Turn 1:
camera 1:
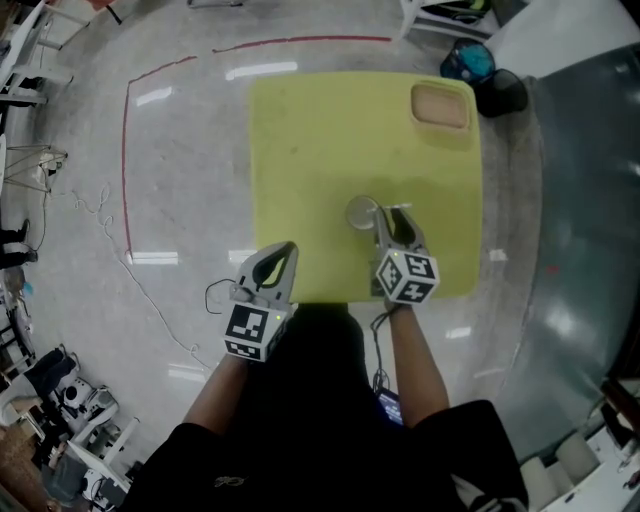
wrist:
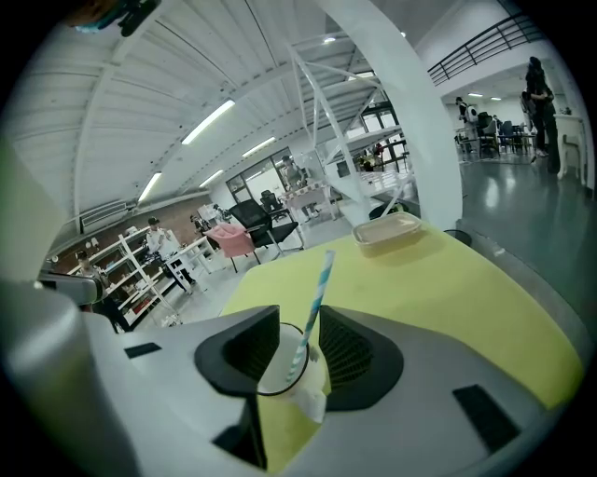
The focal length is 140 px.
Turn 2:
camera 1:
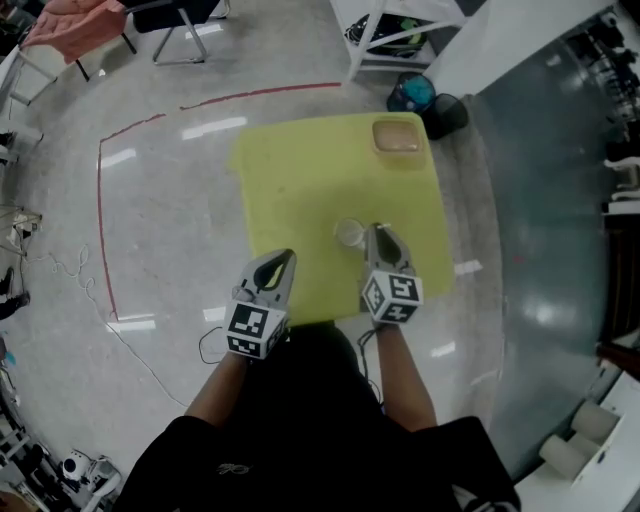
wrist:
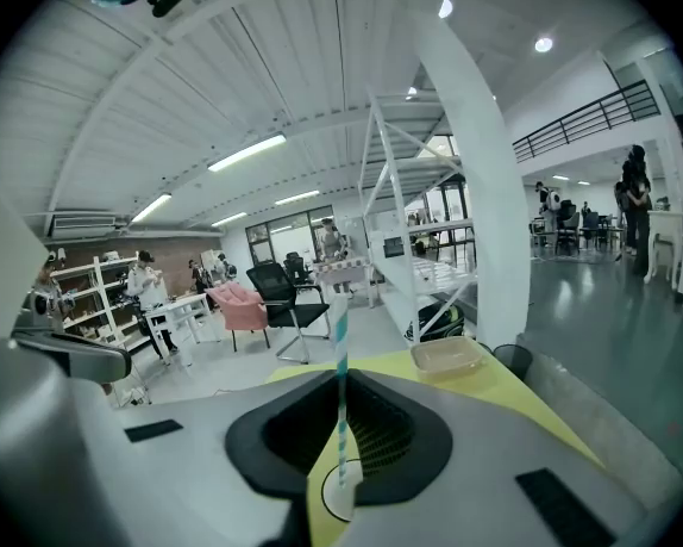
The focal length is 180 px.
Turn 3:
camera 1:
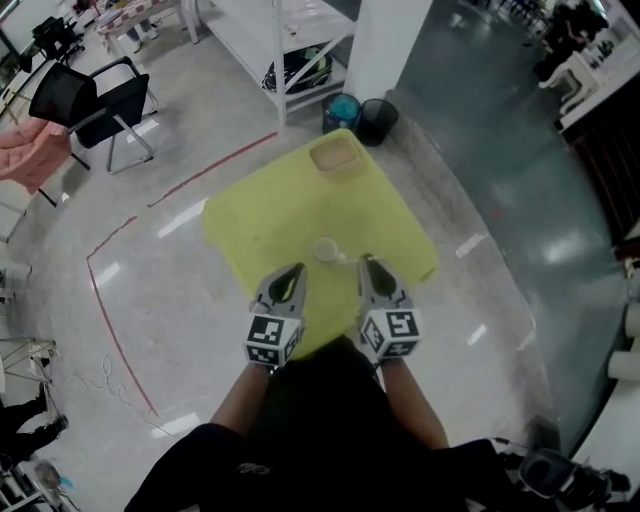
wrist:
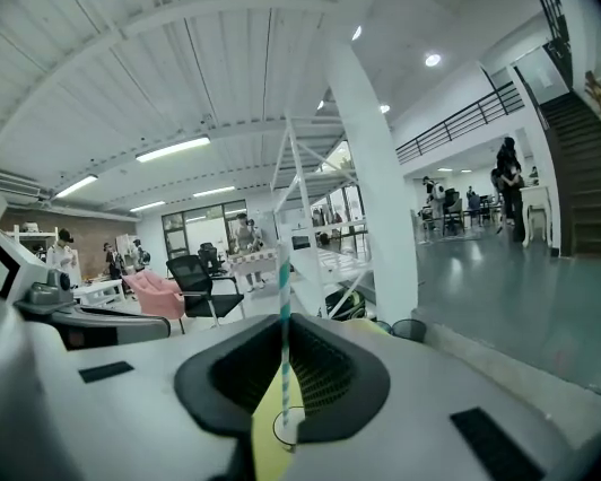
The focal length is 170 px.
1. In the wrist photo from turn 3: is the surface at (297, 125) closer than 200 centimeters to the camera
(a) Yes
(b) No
a
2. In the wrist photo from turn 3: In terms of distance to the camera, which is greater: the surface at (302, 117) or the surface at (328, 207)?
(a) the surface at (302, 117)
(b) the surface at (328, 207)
b
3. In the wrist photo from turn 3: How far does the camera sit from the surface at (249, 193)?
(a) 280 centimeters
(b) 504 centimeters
b
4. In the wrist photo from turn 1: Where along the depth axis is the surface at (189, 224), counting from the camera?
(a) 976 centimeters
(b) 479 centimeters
b
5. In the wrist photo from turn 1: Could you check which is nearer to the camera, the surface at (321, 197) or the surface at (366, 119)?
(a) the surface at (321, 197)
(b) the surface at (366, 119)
a
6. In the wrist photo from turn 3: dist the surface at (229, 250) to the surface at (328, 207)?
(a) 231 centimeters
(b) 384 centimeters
b
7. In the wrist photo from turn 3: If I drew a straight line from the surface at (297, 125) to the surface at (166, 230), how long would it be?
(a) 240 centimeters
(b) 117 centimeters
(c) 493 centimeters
c
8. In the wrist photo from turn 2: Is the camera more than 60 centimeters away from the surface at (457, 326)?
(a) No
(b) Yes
b
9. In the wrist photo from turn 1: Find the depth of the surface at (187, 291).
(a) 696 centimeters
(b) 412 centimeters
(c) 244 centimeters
c
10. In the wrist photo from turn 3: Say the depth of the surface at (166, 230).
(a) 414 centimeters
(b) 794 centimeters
a
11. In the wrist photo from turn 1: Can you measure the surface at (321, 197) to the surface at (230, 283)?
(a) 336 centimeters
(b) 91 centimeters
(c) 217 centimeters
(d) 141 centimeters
c
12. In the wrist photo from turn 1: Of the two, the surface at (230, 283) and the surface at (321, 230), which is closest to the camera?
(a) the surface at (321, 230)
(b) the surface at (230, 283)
b
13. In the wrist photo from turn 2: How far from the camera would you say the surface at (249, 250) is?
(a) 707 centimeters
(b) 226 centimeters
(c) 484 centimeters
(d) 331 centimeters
c
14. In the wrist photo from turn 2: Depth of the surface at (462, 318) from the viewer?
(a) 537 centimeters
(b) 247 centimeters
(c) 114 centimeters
c
